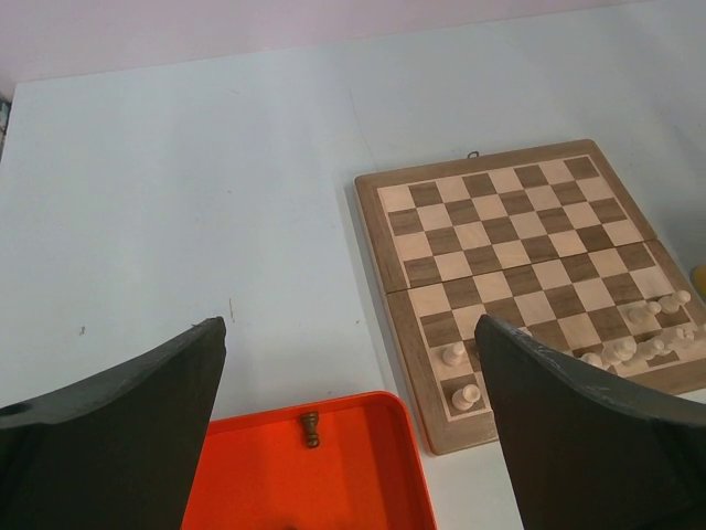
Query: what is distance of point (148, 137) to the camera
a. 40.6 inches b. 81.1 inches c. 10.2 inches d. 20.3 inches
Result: d. 20.3 inches
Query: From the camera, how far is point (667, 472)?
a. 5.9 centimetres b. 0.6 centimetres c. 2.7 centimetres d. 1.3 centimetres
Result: a. 5.9 centimetres
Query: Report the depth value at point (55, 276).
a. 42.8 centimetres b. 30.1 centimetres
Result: a. 42.8 centimetres
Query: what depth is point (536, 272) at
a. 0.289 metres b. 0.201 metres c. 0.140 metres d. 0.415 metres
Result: d. 0.415 metres
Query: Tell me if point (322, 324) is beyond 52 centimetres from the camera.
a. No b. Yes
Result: a. No
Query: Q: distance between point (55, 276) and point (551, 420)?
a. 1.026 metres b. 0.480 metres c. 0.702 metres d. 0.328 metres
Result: b. 0.480 metres
